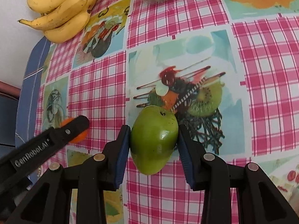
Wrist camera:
**How much is the width of the green mango at pixel (153, 141)?
1: 5.5 centimetres
2: 15.3 centimetres
3: 9.2 centimetres
4: 3.3 centimetres**
4

**distance camera the green mango at pixel (153, 141)
1: 19.1 centimetres
2: 9.6 centimetres**
2

**For this image, determine the depth of the orange at pixel (78, 136).
1: 30.5 centimetres
2: 16.0 centimetres**
2

